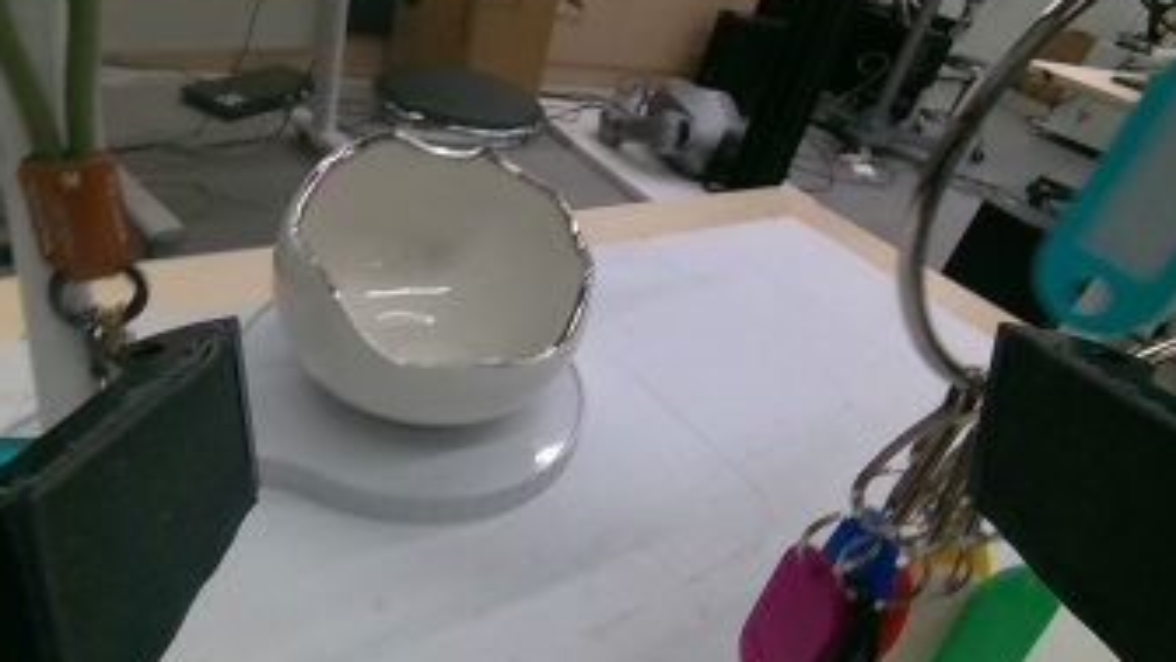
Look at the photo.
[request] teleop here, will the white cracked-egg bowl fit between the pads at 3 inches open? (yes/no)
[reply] no
